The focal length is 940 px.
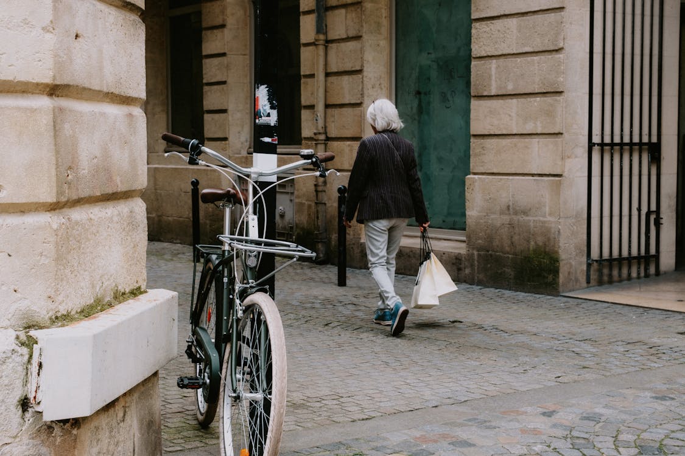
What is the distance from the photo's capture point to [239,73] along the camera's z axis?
14.3 metres

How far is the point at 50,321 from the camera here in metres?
3.17

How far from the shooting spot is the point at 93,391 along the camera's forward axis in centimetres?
316

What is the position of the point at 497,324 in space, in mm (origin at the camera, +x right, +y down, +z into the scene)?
(1320, 826, 8031)

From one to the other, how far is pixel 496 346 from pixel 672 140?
14.6 feet

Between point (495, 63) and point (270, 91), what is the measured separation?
5049 millimetres

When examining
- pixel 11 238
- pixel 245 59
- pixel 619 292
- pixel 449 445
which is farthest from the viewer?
pixel 245 59

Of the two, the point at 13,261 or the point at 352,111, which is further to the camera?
the point at 352,111

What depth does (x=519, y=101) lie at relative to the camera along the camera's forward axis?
986 centimetres

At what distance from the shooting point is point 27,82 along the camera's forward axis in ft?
10.1

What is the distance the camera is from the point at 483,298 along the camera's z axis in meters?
9.52

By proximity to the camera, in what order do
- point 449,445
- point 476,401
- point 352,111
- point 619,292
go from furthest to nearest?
point 352,111 > point 619,292 > point 476,401 > point 449,445

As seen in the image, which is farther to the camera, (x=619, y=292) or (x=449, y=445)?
(x=619, y=292)

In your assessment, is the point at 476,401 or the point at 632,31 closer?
the point at 476,401

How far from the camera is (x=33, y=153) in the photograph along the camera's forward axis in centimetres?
311

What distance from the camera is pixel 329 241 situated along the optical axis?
40.5ft

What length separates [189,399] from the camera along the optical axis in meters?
5.56

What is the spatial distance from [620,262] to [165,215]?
26.0ft

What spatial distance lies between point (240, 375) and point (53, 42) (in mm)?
1645

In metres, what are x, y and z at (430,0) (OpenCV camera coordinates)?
(1.07, -2.77, 11.49)

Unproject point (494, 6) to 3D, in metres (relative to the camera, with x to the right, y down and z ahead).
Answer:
(1.61, -2.36, 10.05)

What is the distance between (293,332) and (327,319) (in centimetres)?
70

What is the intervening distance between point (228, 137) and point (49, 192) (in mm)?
11336
